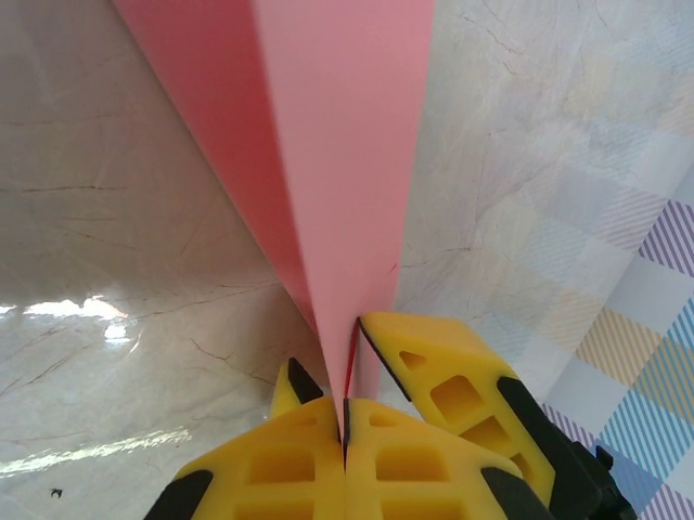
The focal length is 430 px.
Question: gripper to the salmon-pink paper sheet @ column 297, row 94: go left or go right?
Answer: left

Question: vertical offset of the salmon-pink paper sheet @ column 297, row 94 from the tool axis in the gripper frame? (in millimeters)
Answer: 64 millimeters up

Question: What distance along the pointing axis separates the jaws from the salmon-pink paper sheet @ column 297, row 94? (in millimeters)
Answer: approx. 38 millimeters

